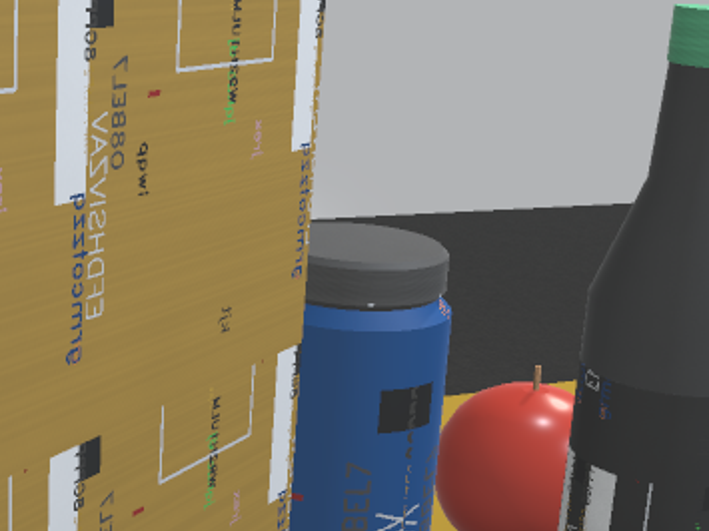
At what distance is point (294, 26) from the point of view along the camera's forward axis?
33.7 cm

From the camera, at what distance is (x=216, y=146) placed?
12.43 inches

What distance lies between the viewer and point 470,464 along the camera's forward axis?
58.5 centimetres

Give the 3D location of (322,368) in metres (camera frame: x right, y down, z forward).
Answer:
(-0.010, 0.031, 0.444)

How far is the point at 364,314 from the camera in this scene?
0.444 meters

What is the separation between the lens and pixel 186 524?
331 mm

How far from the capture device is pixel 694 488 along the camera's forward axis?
47.1 centimetres

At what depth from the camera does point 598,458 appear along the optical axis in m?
0.481

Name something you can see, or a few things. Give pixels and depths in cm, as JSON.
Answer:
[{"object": "jar", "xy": [362, 468], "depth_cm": 45.1}, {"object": "bottle", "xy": [678, 352], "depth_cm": 46.1}]

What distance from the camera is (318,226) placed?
0.484 meters
